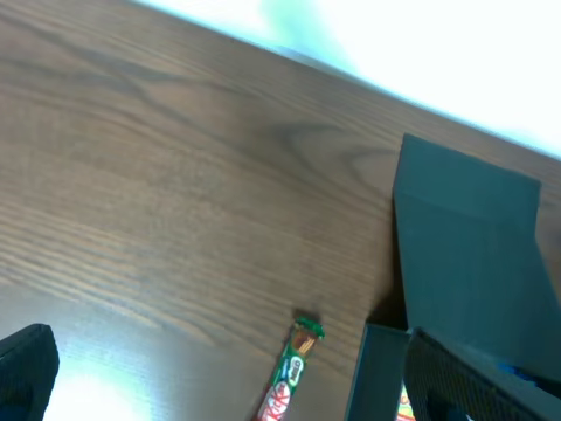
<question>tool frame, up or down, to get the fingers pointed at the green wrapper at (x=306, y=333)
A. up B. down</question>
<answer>B</answer>
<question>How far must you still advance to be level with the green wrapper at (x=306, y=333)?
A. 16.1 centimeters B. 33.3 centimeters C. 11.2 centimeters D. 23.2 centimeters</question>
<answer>D</answer>
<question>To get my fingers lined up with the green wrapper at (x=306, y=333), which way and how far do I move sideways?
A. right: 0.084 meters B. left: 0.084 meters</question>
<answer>A</answer>
